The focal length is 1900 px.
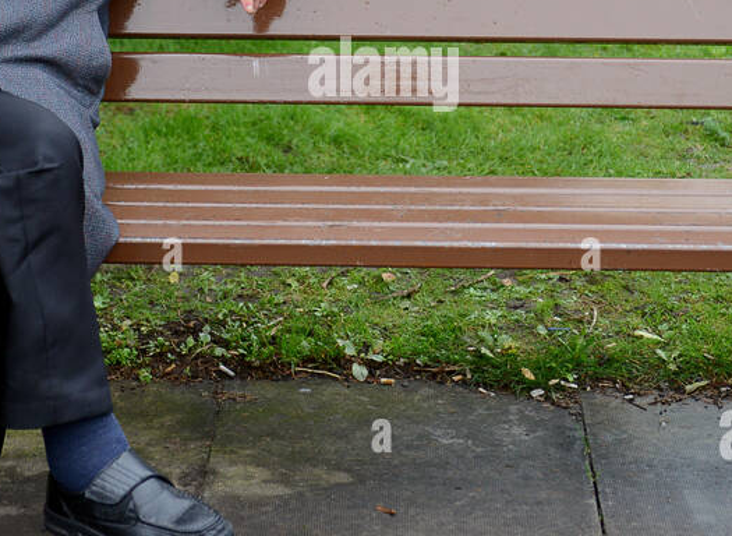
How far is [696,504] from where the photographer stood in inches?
147

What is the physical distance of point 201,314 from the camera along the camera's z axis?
4.62 meters

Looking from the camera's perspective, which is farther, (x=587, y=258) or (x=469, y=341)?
(x=469, y=341)

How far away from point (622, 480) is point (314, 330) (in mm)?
977

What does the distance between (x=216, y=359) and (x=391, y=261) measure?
1.01m

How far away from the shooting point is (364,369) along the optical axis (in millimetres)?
4365

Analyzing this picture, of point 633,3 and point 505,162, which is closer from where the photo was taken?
point 633,3

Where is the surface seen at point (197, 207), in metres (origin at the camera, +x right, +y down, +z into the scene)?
(-0.33, -0.12, 3.73)

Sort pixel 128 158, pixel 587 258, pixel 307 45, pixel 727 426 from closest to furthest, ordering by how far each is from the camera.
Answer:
pixel 587 258, pixel 727 426, pixel 128 158, pixel 307 45

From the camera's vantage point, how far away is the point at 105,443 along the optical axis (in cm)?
348

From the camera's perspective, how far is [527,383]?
4.29 metres

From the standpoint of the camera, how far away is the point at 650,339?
14.7 feet

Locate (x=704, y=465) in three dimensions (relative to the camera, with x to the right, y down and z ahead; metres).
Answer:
(0.69, 0.40, 3.91)

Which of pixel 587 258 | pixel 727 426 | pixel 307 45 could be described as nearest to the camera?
pixel 587 258

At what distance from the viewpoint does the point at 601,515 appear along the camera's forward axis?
3.69m

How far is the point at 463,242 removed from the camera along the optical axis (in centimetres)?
352

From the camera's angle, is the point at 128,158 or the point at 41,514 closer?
the point at 41,514

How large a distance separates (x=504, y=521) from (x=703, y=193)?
0.80 m

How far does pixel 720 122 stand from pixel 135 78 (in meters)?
2.55

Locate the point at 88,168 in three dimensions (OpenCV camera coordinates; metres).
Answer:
(-0.52, -0.19, 3.54)

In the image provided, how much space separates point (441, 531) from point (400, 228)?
0.58 m

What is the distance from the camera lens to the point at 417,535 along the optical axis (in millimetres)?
3621

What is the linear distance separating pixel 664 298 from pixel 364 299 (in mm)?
743
